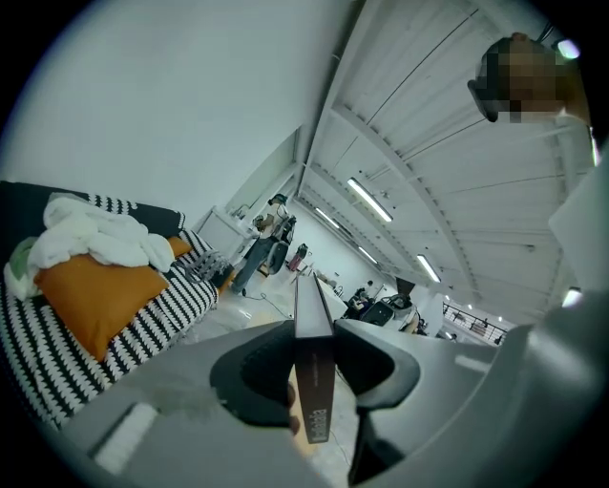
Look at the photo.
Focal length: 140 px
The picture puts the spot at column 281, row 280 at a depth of 3.54 m.
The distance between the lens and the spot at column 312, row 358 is 0.09 m.
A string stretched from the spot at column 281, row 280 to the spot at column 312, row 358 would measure 3.60 m.
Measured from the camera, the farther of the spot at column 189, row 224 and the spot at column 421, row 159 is the spot at column 421, row 159.
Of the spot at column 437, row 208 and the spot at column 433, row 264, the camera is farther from the spot at column 433, row 264.
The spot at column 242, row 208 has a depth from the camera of 1.93 m.
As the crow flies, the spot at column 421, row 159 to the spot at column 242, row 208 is 2.50 m.
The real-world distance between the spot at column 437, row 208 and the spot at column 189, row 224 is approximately 3.25 m.
